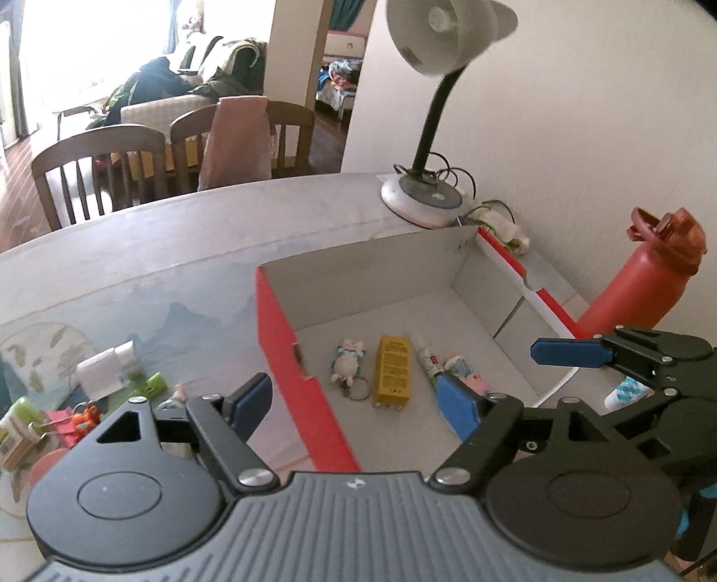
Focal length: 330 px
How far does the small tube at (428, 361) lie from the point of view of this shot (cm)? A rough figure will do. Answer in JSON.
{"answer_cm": 35}
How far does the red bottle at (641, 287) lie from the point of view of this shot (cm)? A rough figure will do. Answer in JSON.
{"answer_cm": 33}
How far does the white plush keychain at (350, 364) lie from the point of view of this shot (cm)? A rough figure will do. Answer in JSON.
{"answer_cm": 33}
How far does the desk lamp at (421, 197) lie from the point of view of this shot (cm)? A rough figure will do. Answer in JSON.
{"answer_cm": 57}
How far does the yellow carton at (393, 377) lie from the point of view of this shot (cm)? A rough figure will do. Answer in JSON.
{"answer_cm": 31}
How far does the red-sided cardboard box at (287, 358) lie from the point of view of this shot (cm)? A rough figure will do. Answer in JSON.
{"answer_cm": 25}
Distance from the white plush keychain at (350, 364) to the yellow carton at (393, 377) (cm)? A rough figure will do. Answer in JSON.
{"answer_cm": 5}
